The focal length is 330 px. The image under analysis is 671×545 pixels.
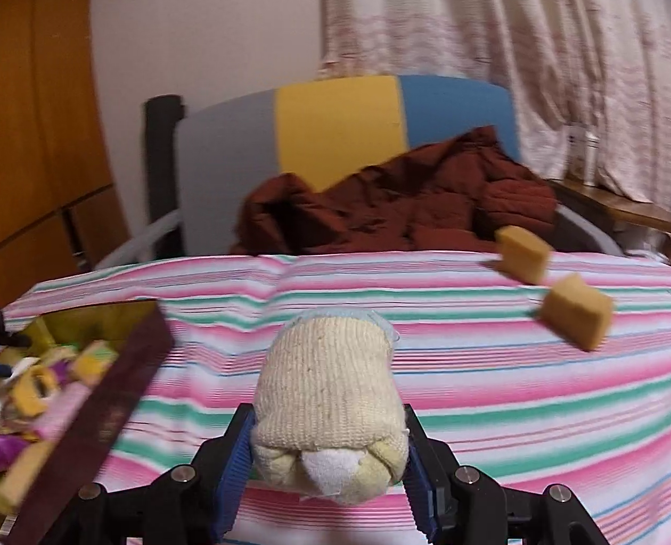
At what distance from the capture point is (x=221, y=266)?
469 mm

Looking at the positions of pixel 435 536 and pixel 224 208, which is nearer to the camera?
pixel 435 536

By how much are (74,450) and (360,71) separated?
1.237 meters

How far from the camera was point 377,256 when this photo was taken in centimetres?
45.5

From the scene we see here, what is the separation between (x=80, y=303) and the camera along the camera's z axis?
452mm

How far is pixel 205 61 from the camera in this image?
1029 mm

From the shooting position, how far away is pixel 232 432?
0.087 meters

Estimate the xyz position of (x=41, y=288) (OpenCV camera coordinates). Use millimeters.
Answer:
(-740, 2, 581)

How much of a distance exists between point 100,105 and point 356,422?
66.70 inches

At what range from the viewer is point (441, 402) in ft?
0.717

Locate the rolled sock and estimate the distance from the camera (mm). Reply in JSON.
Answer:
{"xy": [328, 394], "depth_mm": 94}

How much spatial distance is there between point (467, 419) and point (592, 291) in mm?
197

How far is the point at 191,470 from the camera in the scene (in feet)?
0.219

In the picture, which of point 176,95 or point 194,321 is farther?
point 176,95

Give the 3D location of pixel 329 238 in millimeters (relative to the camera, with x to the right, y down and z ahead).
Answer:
(-10, -63, 599)

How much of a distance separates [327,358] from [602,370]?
28.3 centimetres

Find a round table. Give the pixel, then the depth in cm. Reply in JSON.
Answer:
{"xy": [512, 399], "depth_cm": 21.1}

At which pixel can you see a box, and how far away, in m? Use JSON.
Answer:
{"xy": [113, 410], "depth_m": 0.195}

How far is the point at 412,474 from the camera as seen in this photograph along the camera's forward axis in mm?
79

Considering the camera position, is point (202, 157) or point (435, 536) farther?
point (202, 157)
